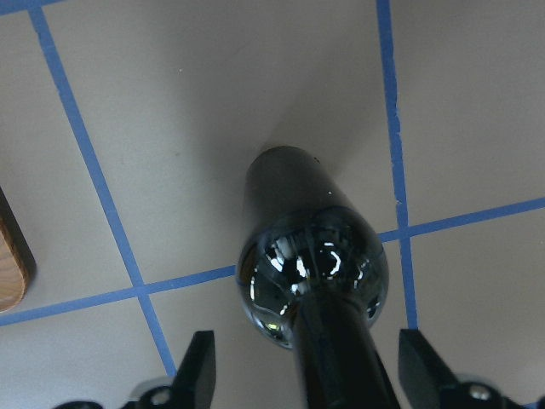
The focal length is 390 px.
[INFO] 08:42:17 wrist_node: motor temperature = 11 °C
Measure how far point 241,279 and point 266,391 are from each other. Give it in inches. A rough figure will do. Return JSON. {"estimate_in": 11}
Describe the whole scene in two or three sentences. A glossy black object with a rounded bulge and narrower ends is on a pale grey surface marked with a grid of blue lines. Dark gripper fingers reach in from the bottom edge on either side of it. Part of a brown object shows at the left edge.
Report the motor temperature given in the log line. 11 °C
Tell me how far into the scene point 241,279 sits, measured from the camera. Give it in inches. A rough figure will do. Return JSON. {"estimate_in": 7}
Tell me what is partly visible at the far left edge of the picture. A brown, wood-like object with a rounded end
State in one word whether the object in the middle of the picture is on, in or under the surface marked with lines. On
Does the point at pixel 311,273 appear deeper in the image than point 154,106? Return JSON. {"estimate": false}
